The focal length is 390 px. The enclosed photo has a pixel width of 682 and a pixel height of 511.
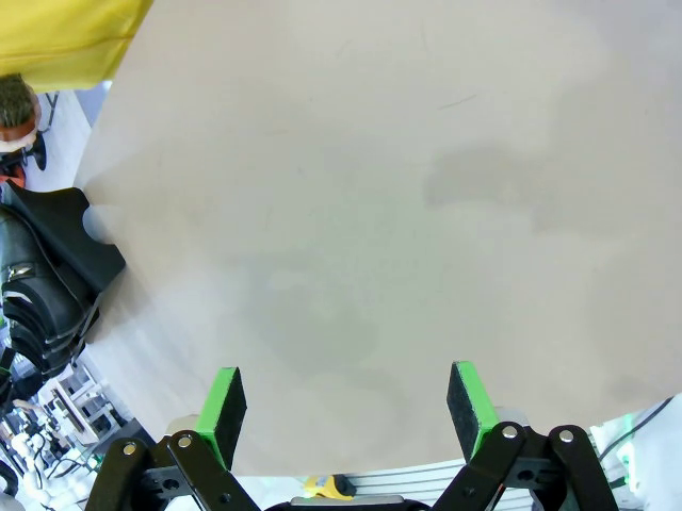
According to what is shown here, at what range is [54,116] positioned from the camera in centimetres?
216.0

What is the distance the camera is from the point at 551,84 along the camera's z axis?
20.4 cm

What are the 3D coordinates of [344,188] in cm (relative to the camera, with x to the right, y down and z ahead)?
(0.3, -5.9, 30.6)

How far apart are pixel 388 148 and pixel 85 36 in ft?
1.669

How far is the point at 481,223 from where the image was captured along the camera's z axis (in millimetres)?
266

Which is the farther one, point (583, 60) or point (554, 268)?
point (554, 268)

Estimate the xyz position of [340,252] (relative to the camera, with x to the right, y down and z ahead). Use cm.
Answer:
(-0.1, -0.9, 33.3)

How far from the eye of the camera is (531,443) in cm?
8.8

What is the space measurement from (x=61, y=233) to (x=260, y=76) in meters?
0.391

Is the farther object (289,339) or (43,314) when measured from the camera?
(43,314)

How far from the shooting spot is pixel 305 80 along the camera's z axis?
281mm

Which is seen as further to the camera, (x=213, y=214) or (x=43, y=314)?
(x=43, y=314)

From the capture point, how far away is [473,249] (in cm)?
27.7

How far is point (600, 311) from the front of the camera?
0.803ft

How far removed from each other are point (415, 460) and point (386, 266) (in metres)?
0.247

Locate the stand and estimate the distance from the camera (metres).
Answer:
(63,228), 0.462 metres

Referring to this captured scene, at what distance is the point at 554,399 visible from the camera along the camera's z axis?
11.44 inches

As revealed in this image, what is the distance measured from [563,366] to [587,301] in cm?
6.4
